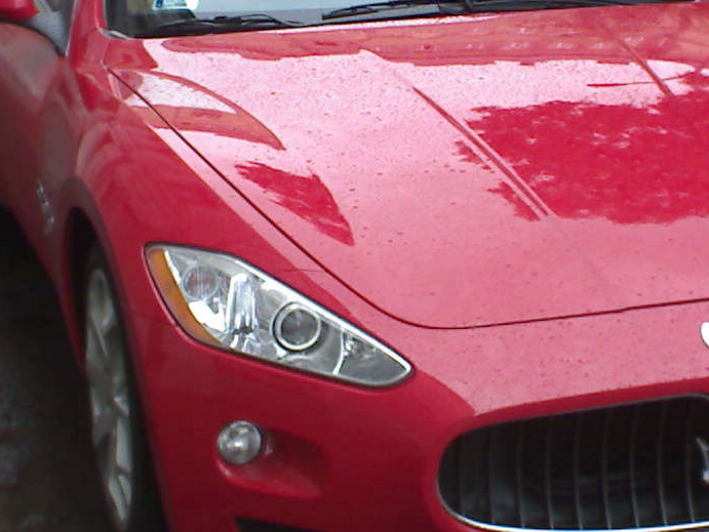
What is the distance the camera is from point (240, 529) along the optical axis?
3.30 metres

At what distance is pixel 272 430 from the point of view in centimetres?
319

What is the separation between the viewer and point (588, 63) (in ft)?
13.2

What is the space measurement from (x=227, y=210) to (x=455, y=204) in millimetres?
411

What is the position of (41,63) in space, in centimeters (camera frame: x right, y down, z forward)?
(-75, -49, 454)

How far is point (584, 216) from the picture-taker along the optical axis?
3.32m

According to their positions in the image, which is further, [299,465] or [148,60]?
[148,60]

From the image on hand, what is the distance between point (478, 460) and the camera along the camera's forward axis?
312 cm

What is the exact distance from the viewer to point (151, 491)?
3530 mm

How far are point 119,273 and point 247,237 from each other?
317mm

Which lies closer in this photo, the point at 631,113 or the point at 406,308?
the point at 406,308

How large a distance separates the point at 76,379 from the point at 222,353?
1.74 meters

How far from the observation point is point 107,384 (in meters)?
3.77

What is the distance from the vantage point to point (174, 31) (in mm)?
4262

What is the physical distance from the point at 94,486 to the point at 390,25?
126 cm

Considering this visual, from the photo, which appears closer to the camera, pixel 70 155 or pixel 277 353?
pixel 277 353

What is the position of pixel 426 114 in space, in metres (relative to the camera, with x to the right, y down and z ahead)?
(0.15, -0.31, 3.74)

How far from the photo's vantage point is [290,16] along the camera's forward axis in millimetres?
4341

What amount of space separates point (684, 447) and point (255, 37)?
5.20 feet

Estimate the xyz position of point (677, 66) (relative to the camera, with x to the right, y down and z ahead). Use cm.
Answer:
(70, -44, 400)

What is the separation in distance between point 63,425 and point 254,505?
1.43m
